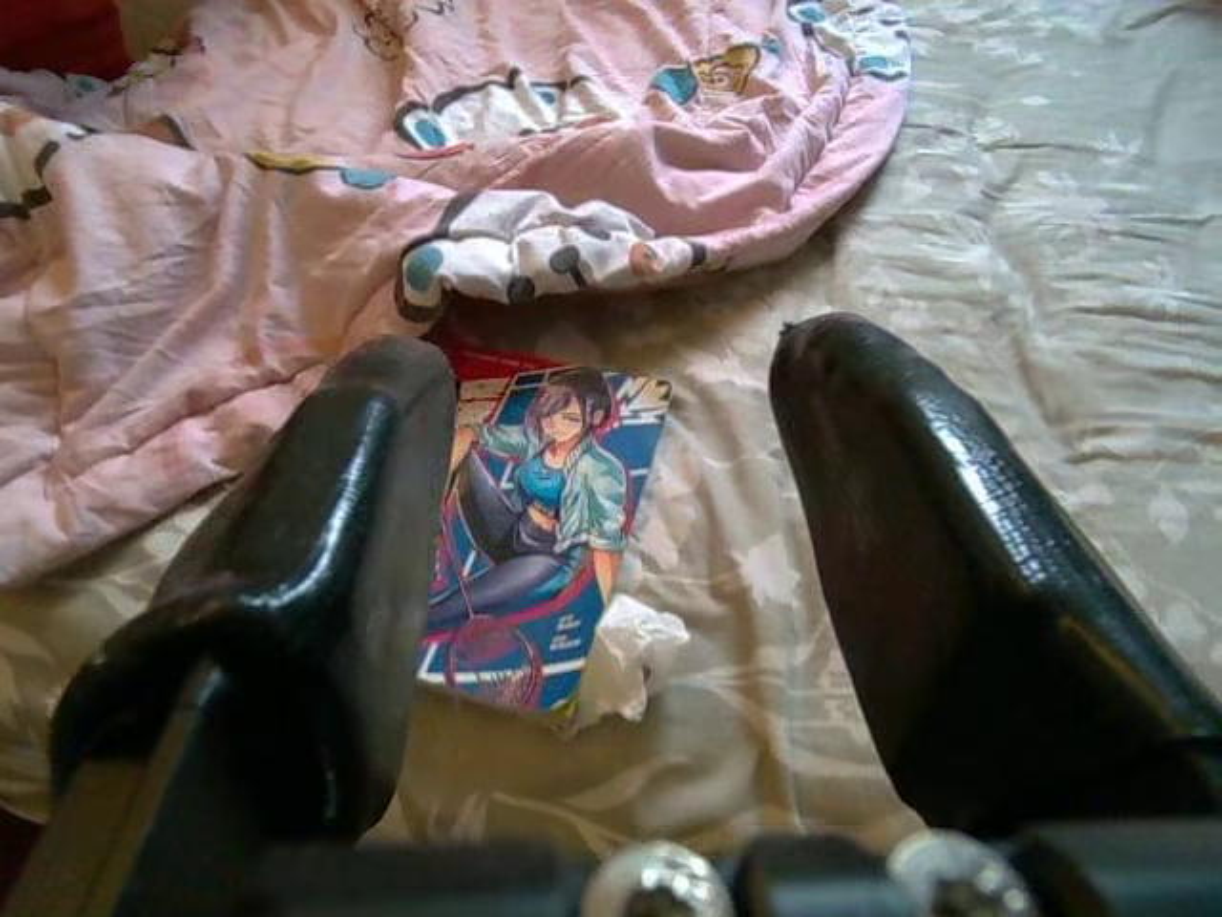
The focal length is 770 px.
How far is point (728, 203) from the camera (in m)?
0.521
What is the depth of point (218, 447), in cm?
41.5
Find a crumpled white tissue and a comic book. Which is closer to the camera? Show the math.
Crumpled white tissue: pixel (621, 660), depth ~ 32.3 cm
Comic book: pixel (545, 526), depth ~ 39.3 cm
Comparison: 32.3 < 39.3
Closer: crumpled white tissue
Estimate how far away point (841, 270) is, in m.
0.529
